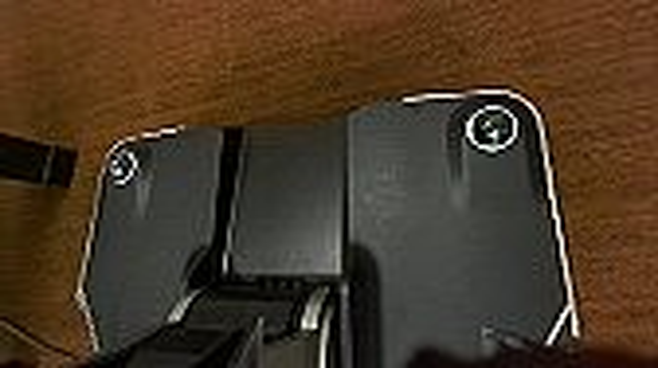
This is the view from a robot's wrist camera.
[request] Give the depth of the point at <68, 95> relative to the camera.
[reply] 1.004 m
[request] Give me the depth of the point at <456, 330>.
[reply] 0.377 m
[request] Could you check if the point at <319, 107> is closer to the camera than 2 m?
[reply] Yes
[request] Is the point at <162, 350> or is the point at <52, 240> the farther one from the camera?
[reply] The point at <52, 240>
[request] how far away is the point at <283, 236> from the camera in this shot
[reply] 0.492 m
